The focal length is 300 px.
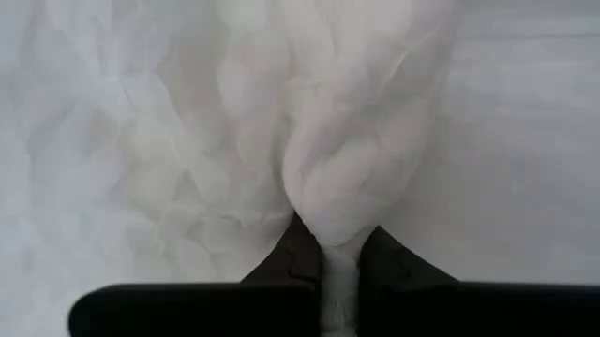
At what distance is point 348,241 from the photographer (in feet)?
0.27

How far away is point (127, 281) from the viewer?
108mm

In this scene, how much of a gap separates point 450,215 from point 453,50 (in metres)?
0.04

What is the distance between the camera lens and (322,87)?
0.09 m

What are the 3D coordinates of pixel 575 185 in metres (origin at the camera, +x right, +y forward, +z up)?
(0.073, 0.080, -0.004)

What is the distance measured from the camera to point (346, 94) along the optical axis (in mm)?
86

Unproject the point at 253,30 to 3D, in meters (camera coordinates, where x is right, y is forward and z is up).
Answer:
(-0.015, 0.094, 0.043)

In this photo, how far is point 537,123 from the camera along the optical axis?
7.8 centimetres

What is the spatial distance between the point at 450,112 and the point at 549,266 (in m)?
0.05

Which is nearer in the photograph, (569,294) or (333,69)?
(569,294)

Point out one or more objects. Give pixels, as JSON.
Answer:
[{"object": "white cloth", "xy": [339, 233]}]

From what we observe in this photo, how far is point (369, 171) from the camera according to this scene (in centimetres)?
8.5

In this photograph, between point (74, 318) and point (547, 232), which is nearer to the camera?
point (74, 318)

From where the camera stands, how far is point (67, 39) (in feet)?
0.32

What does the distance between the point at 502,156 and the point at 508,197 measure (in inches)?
0.47

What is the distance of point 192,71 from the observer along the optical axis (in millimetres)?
96

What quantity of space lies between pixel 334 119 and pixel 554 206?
2.54 inches
